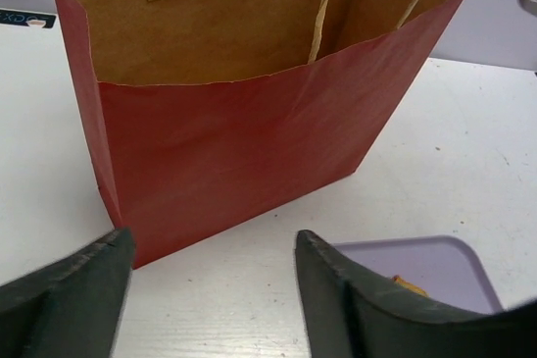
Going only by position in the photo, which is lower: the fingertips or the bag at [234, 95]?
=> the fingertips
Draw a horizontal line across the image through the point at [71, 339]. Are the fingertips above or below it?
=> above
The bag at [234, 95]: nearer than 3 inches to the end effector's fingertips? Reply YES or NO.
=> NO
